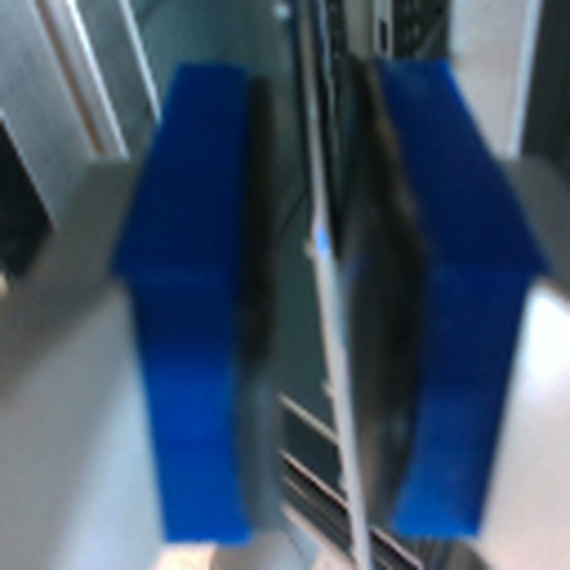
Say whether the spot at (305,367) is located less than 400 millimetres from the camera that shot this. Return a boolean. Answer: True
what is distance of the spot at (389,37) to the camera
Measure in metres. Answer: Somewhere near 0.18 metres.
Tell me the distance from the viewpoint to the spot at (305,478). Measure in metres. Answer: It's 0.17 metres away.
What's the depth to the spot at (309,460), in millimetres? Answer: It's about 168 millimetres away.
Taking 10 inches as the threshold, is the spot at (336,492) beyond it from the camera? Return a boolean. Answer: False
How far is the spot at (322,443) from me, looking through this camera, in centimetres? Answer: 17 centimetres or so.
